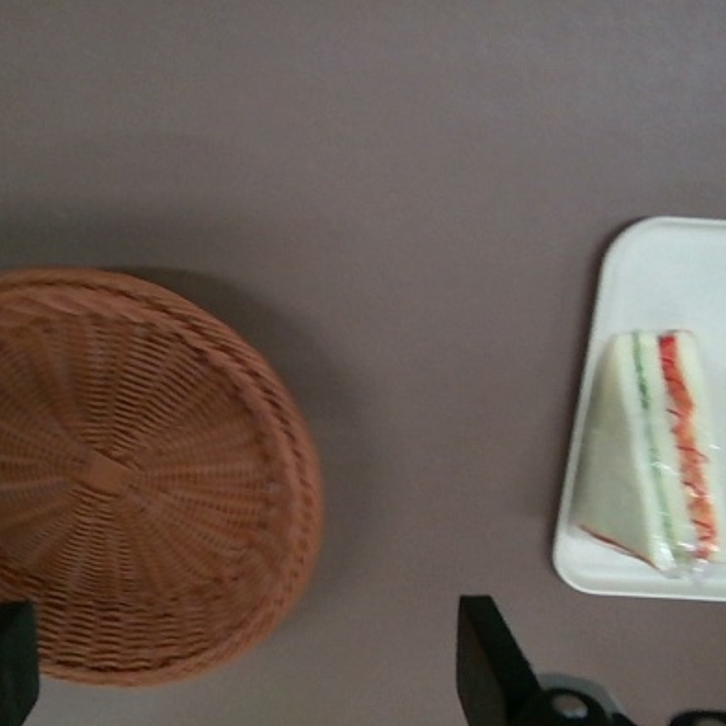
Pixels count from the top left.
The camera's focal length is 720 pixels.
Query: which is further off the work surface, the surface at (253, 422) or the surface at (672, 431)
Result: surface at (672, 431)
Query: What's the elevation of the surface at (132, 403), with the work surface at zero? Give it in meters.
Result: 0.019
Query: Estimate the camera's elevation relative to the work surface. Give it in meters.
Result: 0.448
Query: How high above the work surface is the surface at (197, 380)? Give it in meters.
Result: 0.016
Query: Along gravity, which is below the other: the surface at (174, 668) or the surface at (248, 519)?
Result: surface at (248, 519)
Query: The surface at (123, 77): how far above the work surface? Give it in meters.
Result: 0.000
